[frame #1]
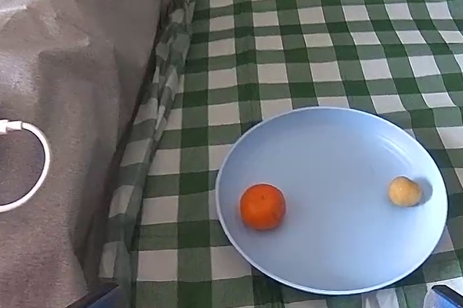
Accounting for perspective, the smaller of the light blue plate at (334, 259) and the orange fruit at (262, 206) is the orange fruit.
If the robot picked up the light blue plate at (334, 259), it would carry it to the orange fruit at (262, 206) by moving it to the left in the frame.
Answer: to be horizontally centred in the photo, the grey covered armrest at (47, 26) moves right.
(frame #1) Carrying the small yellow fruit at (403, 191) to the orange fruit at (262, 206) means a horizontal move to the left in the frame.
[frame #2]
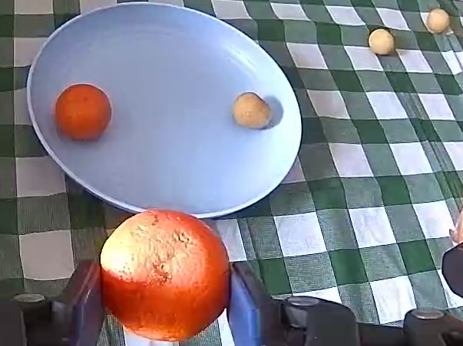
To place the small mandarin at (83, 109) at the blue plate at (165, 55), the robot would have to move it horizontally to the right in the image.
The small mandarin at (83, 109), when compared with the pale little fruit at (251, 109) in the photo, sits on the left.
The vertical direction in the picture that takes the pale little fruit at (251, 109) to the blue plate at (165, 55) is up.
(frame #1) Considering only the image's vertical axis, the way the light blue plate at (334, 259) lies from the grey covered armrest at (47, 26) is down.
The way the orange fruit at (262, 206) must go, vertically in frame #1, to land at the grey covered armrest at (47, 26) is up.
